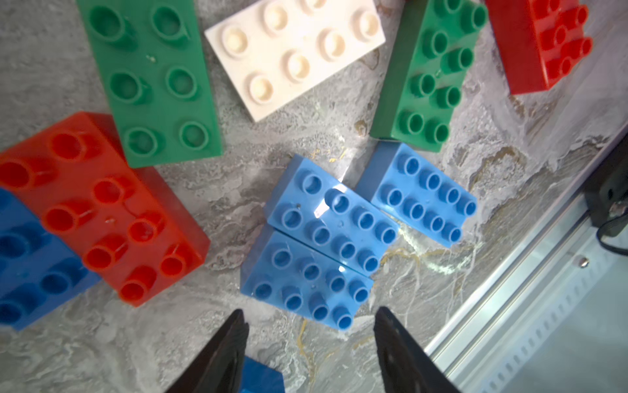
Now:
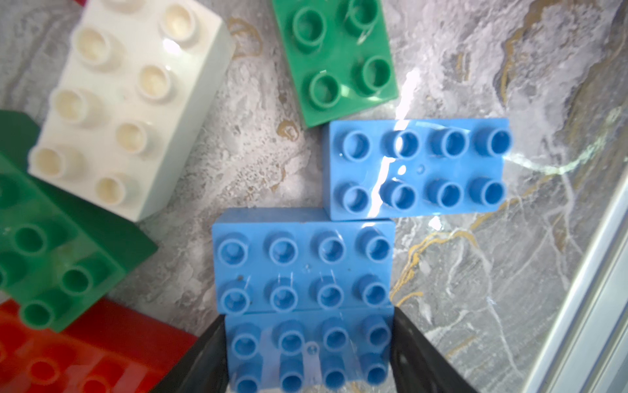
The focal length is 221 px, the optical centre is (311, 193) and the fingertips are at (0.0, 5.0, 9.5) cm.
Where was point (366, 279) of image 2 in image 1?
[368, 253]
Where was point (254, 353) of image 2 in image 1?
[285, 267]
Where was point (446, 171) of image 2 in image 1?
[438, 209]
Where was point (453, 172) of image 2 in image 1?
[441, 212]
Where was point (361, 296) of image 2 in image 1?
[362, 262]
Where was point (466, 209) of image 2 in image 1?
[437, 238]
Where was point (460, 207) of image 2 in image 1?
[436, 234]
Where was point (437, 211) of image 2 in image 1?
[424, 230]
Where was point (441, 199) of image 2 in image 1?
[432, 223]
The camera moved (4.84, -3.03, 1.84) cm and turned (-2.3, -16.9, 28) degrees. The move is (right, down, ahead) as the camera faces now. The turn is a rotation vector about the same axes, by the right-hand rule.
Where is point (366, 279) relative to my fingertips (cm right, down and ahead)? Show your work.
In image 1: (368, 253)
Lens distortion: small
With the camera's turn undone = (368, 253) rotated by (2.3, 16.9, -28) degrees = (466, 196)
Parallax in x = 466 - 366 = 100 px
Pixels from centre = 466 - 311 = 155 px
Depth = (focal length × move right - pixels from centre × move ahead) / parallax = (221 × 4.84 - 155 × 1.84) / 100 = (1069.64 - 285.2) / 100 = 784.44 / 100 = 7.8 cm
Right of the camera ≈ 2.0 cm
Down from the camera ≈ 2.9 cm
From the fingertips = (right, down, depth) - fingertips = (2.0, 2.9, 7.8) - (0.0, 5.0, 9.5) = (2.0, -2.1, -1.7) cm
Between the fingers? no
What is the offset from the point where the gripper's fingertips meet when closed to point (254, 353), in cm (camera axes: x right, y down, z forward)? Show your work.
In image 1: (285, 267)
Lens distortion: small
With the camera's turn undone = (285, 267) rotated by (2.3, 16.9, -28) degrees = (385, 247)
Parallax in x = 385 - 254 = 131 px
Pixels from centre = 385 - 311 = 74 px
Depth = (focal length × move right - pixels from centre × move ahead) / parallax = (221 × 4.84 - 74 × 1.84) / 131 = (1069.64 - 136.16) / 131 = 933.48 / 131 = 7.1 cm
Right of the camera ≈ -1.9 cm
Down from the camera ≈ 4.9 cm
From the fingertips = (right, down, depth) - fingertips = (-1.9, 4.9, 7.1) - (0.0, 5.0, 9.5) = (-1.9, -0.1, -2.4) cm
Between the fingers? maybe
